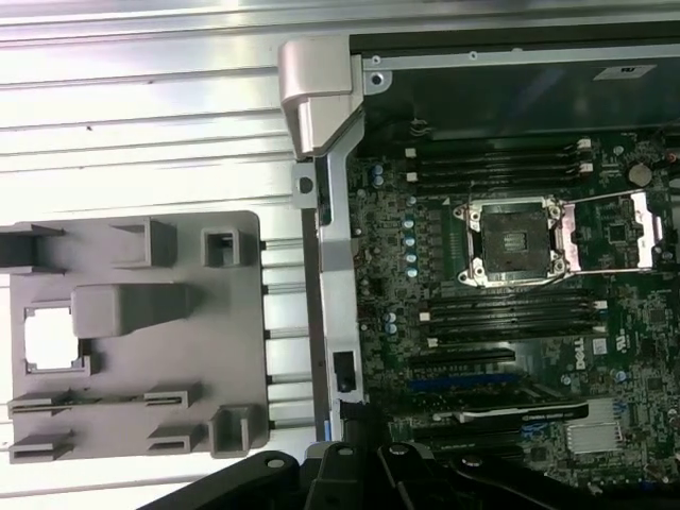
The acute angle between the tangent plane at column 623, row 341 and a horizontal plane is 0 degrees.
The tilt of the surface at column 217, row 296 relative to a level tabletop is 1 degree.
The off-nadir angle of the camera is 3 degrees.
